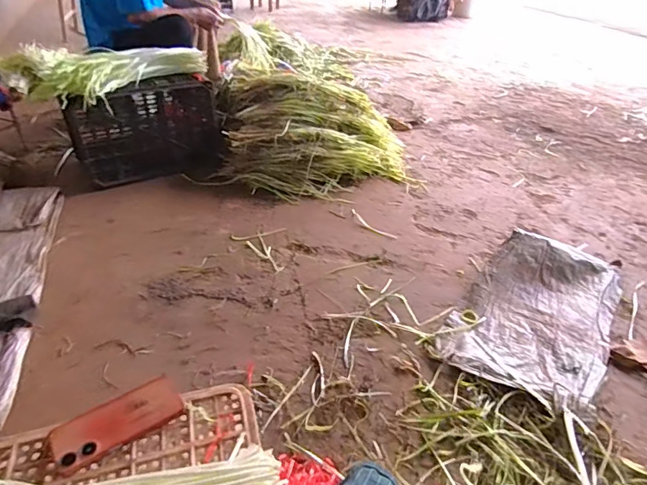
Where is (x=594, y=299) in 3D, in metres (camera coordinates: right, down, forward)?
(0.762, 0.160, 1.219)

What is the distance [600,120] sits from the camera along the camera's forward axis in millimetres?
2290

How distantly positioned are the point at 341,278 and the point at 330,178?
1.719 feet

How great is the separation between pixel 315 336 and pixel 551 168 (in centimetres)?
137.7

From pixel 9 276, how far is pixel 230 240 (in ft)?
1.906

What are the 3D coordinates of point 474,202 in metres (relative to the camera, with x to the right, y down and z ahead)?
(0.558, -0.148, 1.637)

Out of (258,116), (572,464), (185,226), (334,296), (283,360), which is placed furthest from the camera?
(258,116)

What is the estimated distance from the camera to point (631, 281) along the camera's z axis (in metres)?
1.294

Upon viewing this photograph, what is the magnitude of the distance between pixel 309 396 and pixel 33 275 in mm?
849

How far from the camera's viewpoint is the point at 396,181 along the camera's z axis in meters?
1.750

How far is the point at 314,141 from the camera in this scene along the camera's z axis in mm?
1735

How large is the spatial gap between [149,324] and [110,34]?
125.9 centimetres

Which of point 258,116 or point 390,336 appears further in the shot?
point 258,116

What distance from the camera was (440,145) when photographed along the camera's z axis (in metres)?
2.068

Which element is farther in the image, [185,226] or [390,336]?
[185,226]

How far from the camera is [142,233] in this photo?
55.39 inches

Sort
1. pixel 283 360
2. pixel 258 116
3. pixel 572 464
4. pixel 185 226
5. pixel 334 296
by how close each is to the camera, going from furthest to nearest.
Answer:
pixel 258 116 → pixel 185 226 → pixel 334 296 → pixel 283 360 → pixel 572 464

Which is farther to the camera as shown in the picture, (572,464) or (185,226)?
(185,226)

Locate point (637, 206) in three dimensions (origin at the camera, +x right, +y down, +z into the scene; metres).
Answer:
(1.207, -0.140, 1.653)

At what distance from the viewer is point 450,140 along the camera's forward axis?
2118 millimetres

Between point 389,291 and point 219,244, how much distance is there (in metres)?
0.539

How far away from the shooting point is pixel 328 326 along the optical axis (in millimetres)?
1163

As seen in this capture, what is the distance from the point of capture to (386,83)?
8.928 ft
